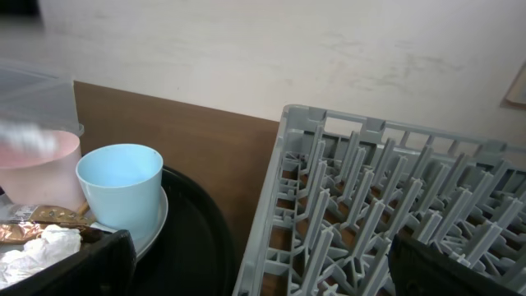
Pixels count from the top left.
Query: Which way, right or left, should the pink cup @ 39,181 be pushed, as seen from the camera, to bring it to the middle of the picture?
Result: right
Query: If the image were rotated 180 degrees, which side of the light-blue cup @ 119,169 would the pink cup @ 39,181 be on, left or right?
Result: right
